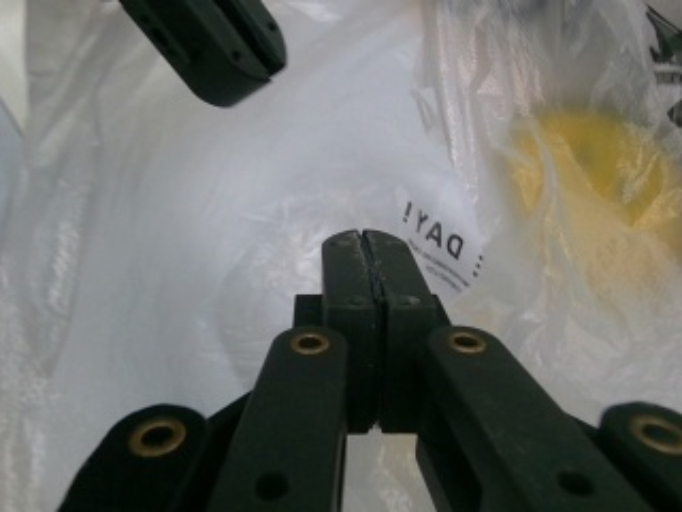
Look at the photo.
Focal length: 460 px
* **the spot at <288, 118> camera range:** 40.2cm
* **depth at the spot at <165, 350>:** 32.9cm
* **which nearer the spot at <120, 376> or the spot at <420, 340>:** the spot at <420, 340>
* **the spot at <69, 171> depth (from camera):** 39.1cm
* **the spot at <297, 195> distance from lens:** 37.3cm
* **sensor-to-spot at <444, 406> distance:** 6.6cm
* **the spot at <69, 171> / the spot at <165, 350> distance:** 18.7cm
